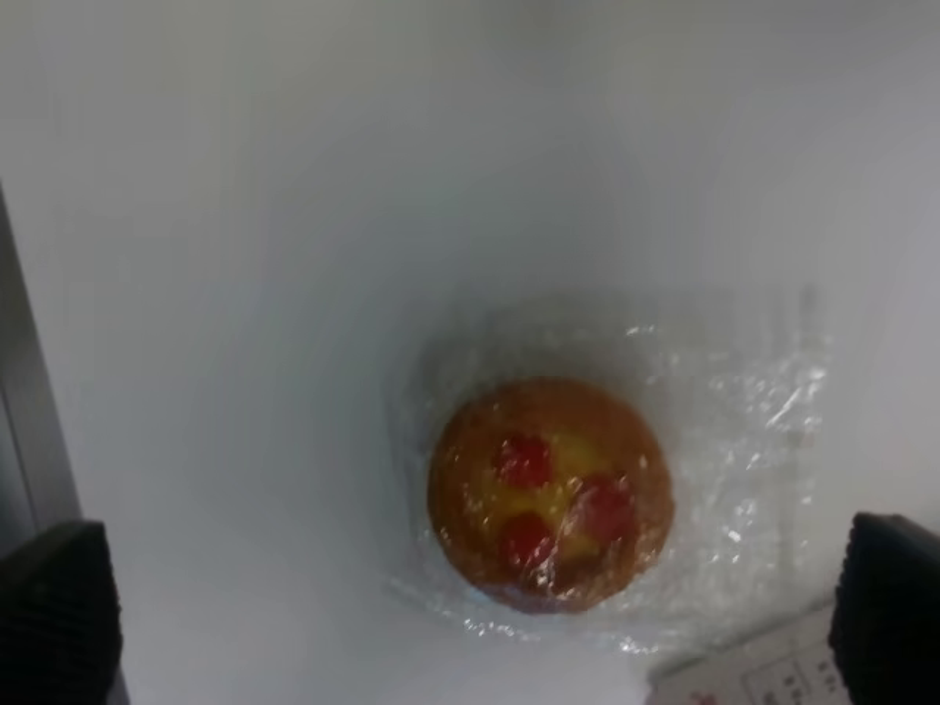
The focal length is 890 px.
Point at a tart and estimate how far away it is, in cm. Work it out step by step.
Position in the image: (551, 492)
Opposite edges: (429, 494), (671, 494)
Size in pixels = 671 - 429 = 242 px
Actual size: about 7.1 cm
Distance from the camera = focal length * actual size / size in pixels = 890 * 7.1 / 242 = 26.1 cm
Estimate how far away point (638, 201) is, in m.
0.270
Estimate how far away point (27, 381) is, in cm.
29.5
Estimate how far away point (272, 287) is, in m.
0.283
